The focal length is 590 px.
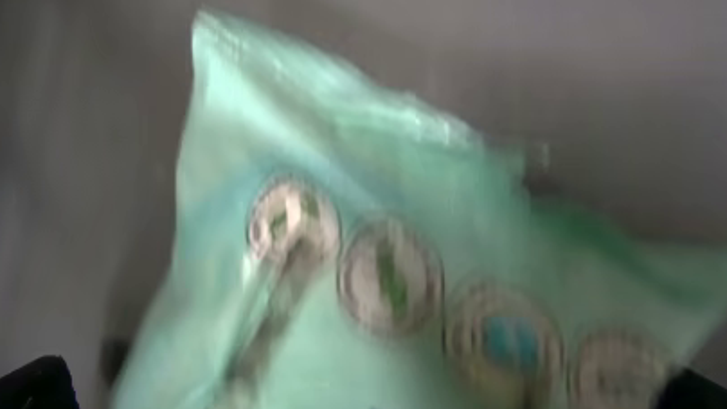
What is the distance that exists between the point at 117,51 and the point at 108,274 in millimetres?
39

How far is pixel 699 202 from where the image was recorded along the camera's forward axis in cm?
9.5

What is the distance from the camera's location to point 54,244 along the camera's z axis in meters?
0.103

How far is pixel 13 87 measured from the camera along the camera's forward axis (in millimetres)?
100

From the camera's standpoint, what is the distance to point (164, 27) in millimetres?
98

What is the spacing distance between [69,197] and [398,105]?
60 millimetres

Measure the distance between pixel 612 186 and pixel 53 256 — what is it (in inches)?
3.82

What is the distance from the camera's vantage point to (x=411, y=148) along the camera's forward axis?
9.2 centimetres

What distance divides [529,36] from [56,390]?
0.093 meters

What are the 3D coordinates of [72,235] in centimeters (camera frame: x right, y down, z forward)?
(-5.1, 0.5, 10.3)

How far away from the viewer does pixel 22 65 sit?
3.94 inches

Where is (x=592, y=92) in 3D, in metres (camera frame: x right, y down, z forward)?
(0.037, -0.018, 0.094)

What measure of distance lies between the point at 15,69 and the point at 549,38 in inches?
3.59

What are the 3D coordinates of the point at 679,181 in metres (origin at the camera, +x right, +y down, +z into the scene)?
(0.051, -0.004, 0.095)

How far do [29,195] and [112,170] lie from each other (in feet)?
0.053

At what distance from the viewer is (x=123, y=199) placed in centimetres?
10.1

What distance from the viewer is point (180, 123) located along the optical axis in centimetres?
9.9

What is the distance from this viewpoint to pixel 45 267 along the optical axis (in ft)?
0.340
